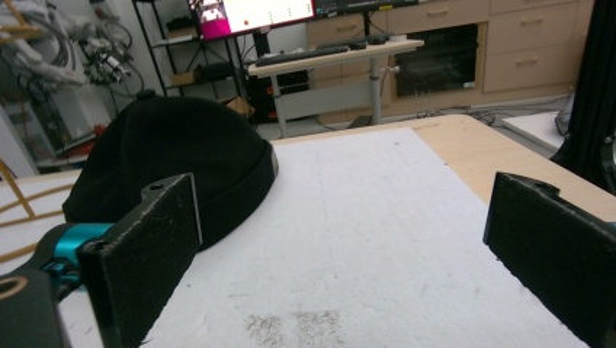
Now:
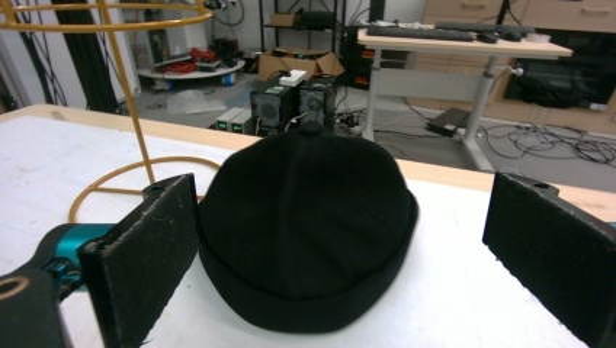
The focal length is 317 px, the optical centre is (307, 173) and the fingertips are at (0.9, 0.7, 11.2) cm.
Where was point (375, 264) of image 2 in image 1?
[227, 184]
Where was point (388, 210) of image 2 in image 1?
[237, 148]
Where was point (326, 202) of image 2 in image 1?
[176, 151]
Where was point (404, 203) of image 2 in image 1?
[253, 142]
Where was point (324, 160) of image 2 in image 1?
[162, 117]
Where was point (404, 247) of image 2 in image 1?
[263, 174]
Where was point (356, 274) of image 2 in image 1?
[208, 195]
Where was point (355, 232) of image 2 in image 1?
[207, 167]
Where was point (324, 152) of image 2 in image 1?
[161, 111]
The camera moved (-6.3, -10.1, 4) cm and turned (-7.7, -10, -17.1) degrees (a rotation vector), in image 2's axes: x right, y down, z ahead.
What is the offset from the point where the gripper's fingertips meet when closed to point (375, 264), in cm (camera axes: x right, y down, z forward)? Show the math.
Same point in image 1: (227, 184)
Lens distortion: small
With the camera's turn undone = (227, 184) rotated by (7.7, 10, 17.1) degrees = (289, 127)
Parallax in y = 127 - 264 = -137 px
Pixels from centre = 127 - 173 = -46 px
Depth = (focal length × move down - pixels from centre × move ahead) / parallax = (317 × (-10.1) - (-46) × 4) / (-137) = (-3201.7 - (-184)) / (-137) = -3017.7 / (-137) = 22.0 cm
Right of the camera = (x - centre x) × depth / focal length = (375 - 307) × 22.0 / 317 = 4.7 cm
Down from the camera = (y - centre y) × depth / focal length = (264 - 173) × 22.0 / 317 = 6.3 cm
From the fingertips = (right, down, depth) - fingertips = (4.7, 6.3, 22.0) - (0.9, 0.7, 11.2) = (3.8, 5.6, 10.8) cm
Between the fingers? no
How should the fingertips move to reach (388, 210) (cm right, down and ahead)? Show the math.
Same point in image 1: (237, 148)
Lens distortion: small
With the camera's turn undone = (237, 148) rotated by (7.7, 10, 17.1) degrees = (308, 94)
Parallax in y = 94 - 210 = -116 px
Pixels from centre = 94 - 173 = -79 px
Depth = (focal length × move down - pixels from centre × move ahead) / parallax = (317 × (-10.1) - (-79) × 4) / (-116) = (-3201.7 - (-316)) / (-116) = -2885.7 / (-116) = 24.9 cm
Right of the camera = (x - centre x) × depth / focal length = (388 - 307) × 24.9 / 317 = 6.4 cm
Down from the camera = (y - centre y) × depth / focal length = (210 - 173) × 24.9 / 317 = 2.9 cm
From the fingertips = (right, down, depth) - fingertips = (6.4, 2.9, 24.9) - (0.9, 0.7, 11.2) = (5.5, 2.2, 13.7) cm
Between the fingers? no
